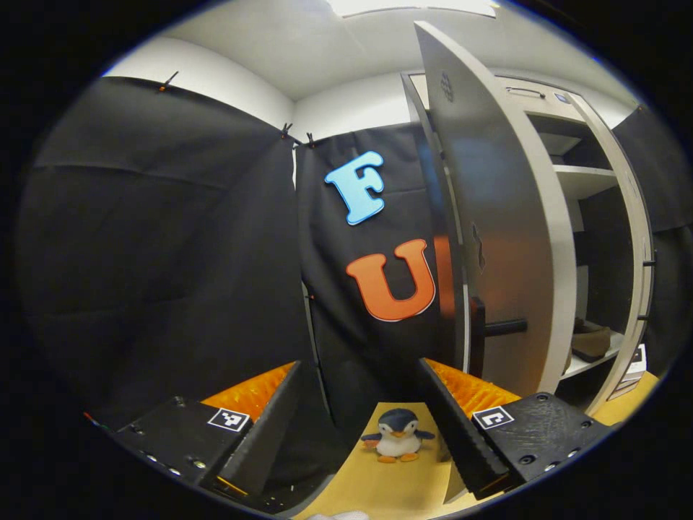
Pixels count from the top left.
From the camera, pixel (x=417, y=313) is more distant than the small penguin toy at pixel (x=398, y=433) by 15.5 inches.
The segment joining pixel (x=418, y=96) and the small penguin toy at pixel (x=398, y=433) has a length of 31.5 inches.
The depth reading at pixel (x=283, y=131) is 32.4 inches.
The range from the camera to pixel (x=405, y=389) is 30.7 inches.
